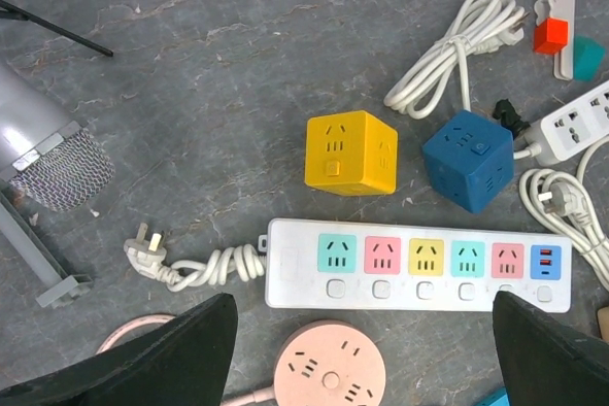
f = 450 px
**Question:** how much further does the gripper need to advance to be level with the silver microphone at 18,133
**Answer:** Something like 9.4 centimeters.

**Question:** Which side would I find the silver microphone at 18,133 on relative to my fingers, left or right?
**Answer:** Confirmed: left.

